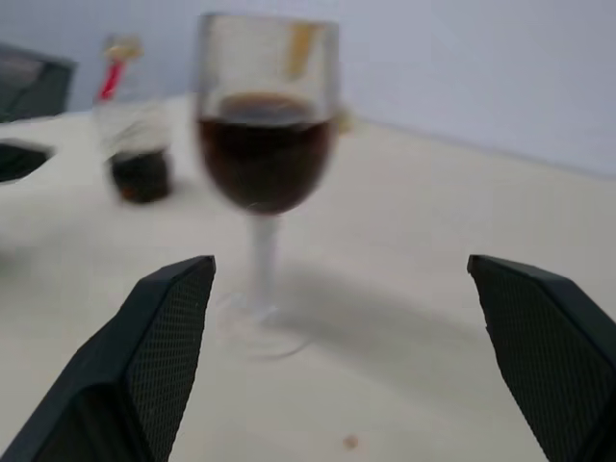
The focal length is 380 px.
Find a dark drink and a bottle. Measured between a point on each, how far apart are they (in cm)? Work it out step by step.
Dark drink: pixel (140, 175), depth ≈ 34.2 cm
Bottle: pixel (129, 113), depth ≈ 32.7 cm
Gap across the image ≈ 5.3 cm
Depth gap = 34.2 − 32.7 = 1.5 cm
Straight-line distance = √(gap across the image² + depth gap²) = √(5.3² + 1.5²) = 5.5 cm
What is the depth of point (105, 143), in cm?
33.5
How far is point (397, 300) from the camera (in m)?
0.26
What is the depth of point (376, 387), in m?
0.20
